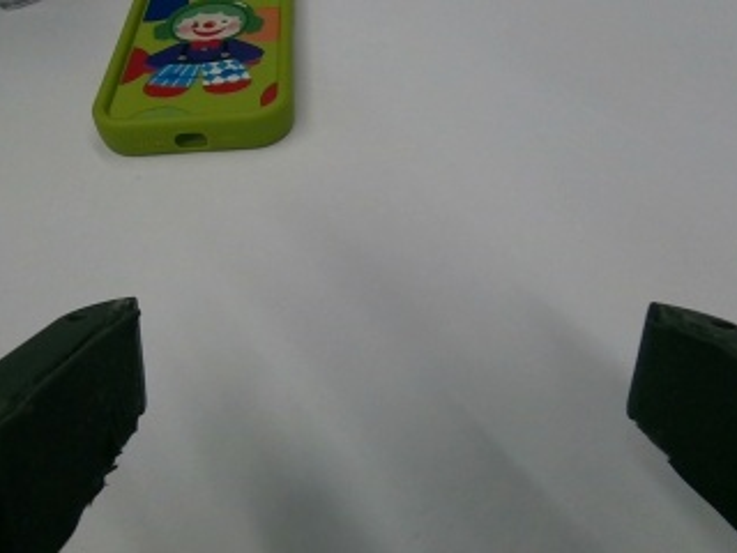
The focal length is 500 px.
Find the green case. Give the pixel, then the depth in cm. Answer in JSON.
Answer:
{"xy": [194, 70], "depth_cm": 19.8}

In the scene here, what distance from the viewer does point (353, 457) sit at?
12.4 centimetres

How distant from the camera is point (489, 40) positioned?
0.761 ft

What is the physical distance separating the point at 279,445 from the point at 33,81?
8.02 inches

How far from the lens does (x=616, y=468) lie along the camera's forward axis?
123mm

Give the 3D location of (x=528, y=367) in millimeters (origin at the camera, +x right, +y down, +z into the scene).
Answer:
(43, 25, 138)

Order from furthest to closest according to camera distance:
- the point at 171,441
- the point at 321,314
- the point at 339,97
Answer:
the point at 339,97 > the point at 321,314 > the point at 171,441

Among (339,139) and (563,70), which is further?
(563,70)

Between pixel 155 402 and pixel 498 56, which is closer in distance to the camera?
pixel 155 402

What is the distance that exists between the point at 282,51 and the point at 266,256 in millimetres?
98

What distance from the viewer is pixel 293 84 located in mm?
196

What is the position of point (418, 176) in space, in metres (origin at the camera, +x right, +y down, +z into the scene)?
(0.017, -0.036, 0.180)

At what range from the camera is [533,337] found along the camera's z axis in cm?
14.3

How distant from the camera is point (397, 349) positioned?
141 mm

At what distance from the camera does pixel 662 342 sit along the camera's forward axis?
0.274ft

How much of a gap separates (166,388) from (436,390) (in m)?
0.07

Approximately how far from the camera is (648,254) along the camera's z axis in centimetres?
16.1

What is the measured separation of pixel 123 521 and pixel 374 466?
61 mm
